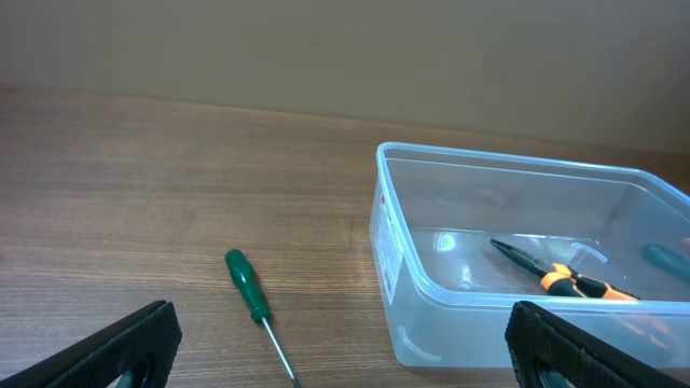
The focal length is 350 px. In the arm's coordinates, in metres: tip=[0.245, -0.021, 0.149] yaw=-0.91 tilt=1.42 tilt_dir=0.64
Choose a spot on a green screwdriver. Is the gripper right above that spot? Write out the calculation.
Green screwdriver: at (243, 275)
Spot straight below the gripper: below the image
Gap right in the image ≈ -0.061 m
Gap up in the image ≈ 0.138 m
Image right, in the arm's axes = (cos(yaw), sin(yaw)) = (cos(-0.91), sin(-0.91)) = (0.614, -0.790)
Image up, in the arm's axes = (-sin(yaw), cos(yaw)) = (0.790, 0.614)
Move = gap right * image right + gap up * image up = -0.061 * (0.614, -0.790) + 0.138 * (0.790, 0.614) = (0.072, 0.133) m
Goal = tip + move = (0.245, -0.021) + (0.072, 0.133) = (0.317, 0.112) m
Length of the move = sqrt(0.072^2 + 0.133^2) = 0.151 m
Lined up (within 0.02 m)? 0.151 >= 0.02, so no
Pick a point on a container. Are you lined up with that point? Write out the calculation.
Container: at (580, 213)
Spot straight below the gripper: below the image
Gap right in the image ≈ 0.295 m
Gap up in the image ≈ 0.260 m
Image right, in the arm's axes = (cos(yaw), sin(yaw)) = (cos(-0.91), sin(-0.91)) = (0.614, -0.790)
Image up, in the arm's axes = (-sin(yaw), cos(yaw)) = (0.790, 0.614)
Move = gap right * image right + gap up * image up = 0.295 * (0.614, -0.790) + 0.260 * (0.790, 0.614) = (0.387, -0.073) m
Goal = tip + move = (0.245, -0.021) + (0.387, -0.073) = (0.632, -0.094) m
Length of the move = sqrt(0.387^2 + (-0.073)^2) = 0.394 m
Lined up (within 0.02 m)? 0.394 >= 0.02, so no
